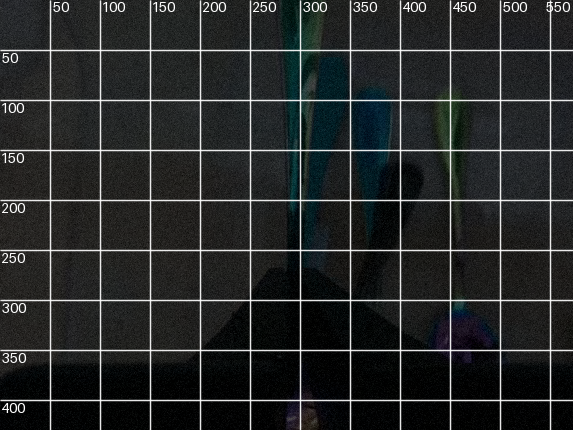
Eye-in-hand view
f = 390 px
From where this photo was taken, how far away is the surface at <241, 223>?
about 193 millimetres
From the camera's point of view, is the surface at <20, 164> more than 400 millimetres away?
no
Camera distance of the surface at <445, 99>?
about 172 millimetres
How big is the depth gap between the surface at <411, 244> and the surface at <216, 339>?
about 116 millimetres
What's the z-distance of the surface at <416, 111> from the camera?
about 174 millimetres
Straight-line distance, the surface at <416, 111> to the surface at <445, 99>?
about 13 millimetres
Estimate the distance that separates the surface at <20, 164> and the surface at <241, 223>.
about 140 millimetres
